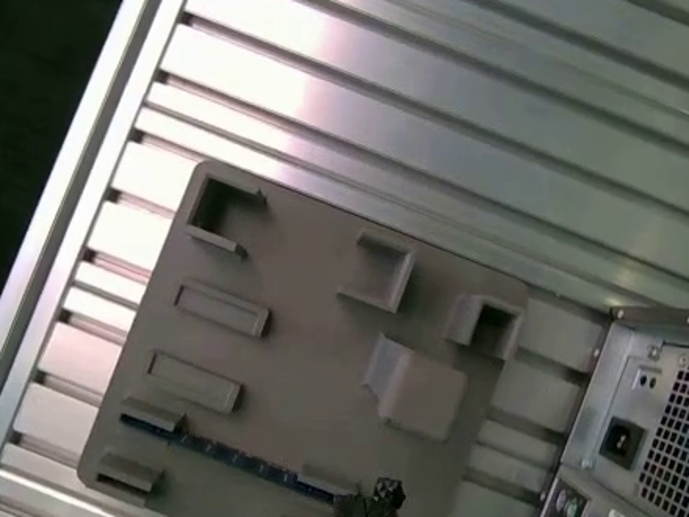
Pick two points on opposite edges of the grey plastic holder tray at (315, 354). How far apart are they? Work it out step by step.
Real size ≈ 21.3 cm
Edge pixels: (137, 317), (468, 446)
Size in the image = √((468 − 137)² + (446 − 317)²) = 355 px
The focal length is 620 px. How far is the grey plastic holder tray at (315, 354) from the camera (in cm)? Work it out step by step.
Depth = focal length × real size / size in the image = 620 × 21.3 / 355 = 37.2 cm
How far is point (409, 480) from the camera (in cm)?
37.0
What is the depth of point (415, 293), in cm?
37.4
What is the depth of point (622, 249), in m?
0.38
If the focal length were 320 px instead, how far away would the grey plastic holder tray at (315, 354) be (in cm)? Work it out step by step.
Depth = focal length × real size / size in the image = 320 × 21.3 / 355 = 19.2 cm
